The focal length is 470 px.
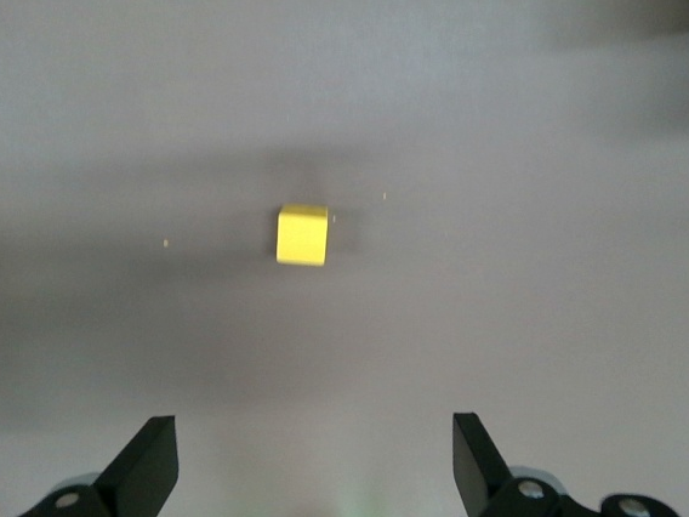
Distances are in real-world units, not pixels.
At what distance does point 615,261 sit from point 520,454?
0.281m

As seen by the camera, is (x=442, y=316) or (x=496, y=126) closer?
(x=496, y=126)

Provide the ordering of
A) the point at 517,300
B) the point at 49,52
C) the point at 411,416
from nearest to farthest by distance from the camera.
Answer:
the point at 49,52 → the point at 517,300 → the point at 411,416

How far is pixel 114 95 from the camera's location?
1.542 feet

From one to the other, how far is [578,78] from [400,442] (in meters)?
0.474

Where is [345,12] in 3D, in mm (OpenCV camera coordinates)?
(1, -239, 451)

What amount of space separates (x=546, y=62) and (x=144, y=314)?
0.516 m

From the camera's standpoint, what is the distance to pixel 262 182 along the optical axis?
0.502 meters

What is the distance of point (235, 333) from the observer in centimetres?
55.6

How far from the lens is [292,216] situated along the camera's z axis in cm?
46.9

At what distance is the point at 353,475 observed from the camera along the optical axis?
0.626m

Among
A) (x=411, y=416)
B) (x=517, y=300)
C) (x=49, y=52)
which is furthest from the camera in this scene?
(x=411, y=416)

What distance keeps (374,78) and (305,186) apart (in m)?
0.131

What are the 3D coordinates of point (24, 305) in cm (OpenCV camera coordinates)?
(-37.0, 5.4, 54.0)

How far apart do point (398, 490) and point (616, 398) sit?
30.9 cm

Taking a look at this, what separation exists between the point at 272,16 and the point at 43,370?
1.604 feet

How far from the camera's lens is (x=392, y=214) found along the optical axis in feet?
1.690

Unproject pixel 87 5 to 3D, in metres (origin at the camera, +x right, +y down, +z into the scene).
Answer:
(-0.247, -0.243, 0.444)

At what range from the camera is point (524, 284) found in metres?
0.544

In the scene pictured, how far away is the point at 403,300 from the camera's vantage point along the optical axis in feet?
1.797

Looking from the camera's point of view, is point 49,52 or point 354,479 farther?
point 354,479

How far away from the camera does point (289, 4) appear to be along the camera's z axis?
0.448 meters
